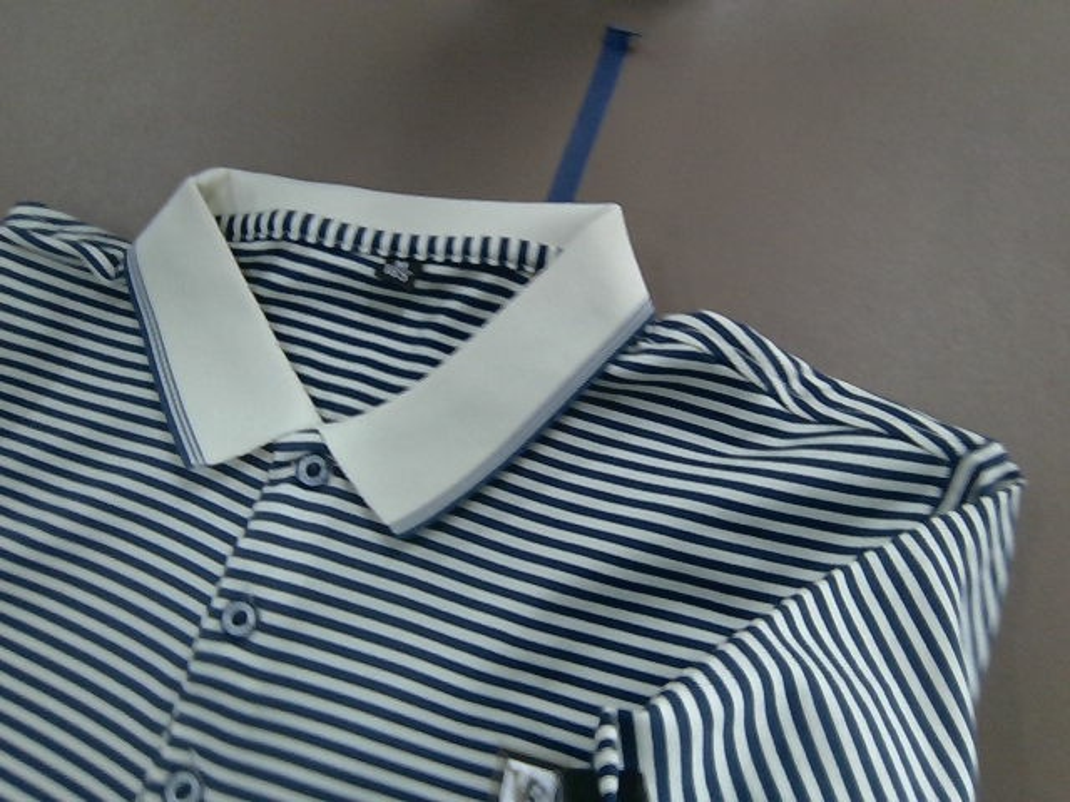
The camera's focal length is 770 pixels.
The true width of the collar is 15.9 cm.
